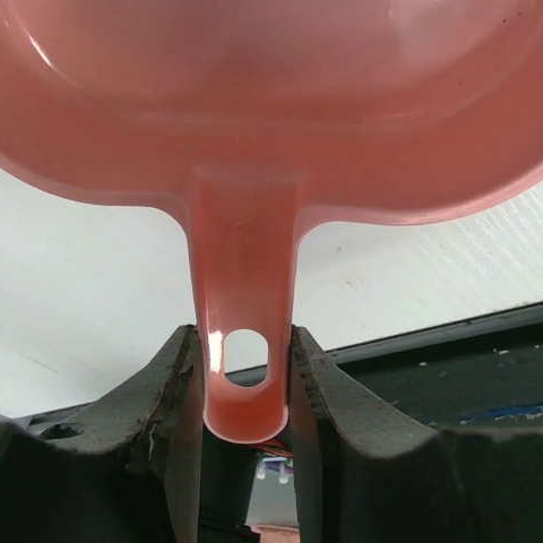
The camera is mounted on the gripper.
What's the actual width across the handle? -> 2.4 centimeters.
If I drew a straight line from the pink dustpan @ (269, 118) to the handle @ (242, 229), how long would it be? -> 3.2 centimeters.
